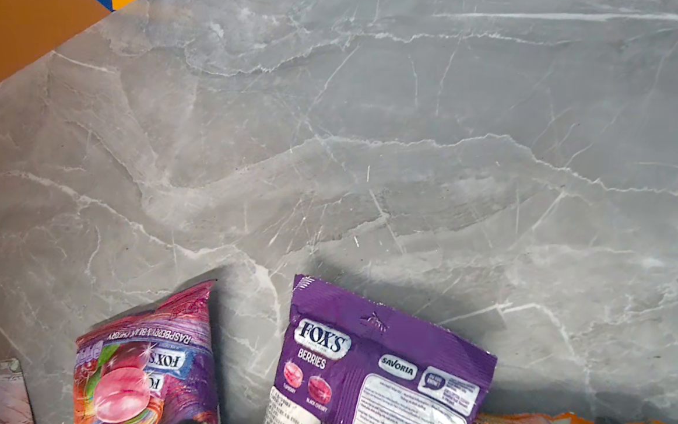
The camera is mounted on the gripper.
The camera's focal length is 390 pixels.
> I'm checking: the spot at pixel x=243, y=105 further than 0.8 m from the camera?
No
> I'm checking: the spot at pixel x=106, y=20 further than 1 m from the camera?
No
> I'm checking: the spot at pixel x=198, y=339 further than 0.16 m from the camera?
Yes
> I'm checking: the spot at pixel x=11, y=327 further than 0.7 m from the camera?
No
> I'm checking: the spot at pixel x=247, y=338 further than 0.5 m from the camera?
No
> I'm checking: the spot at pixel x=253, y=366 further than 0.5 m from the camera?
No
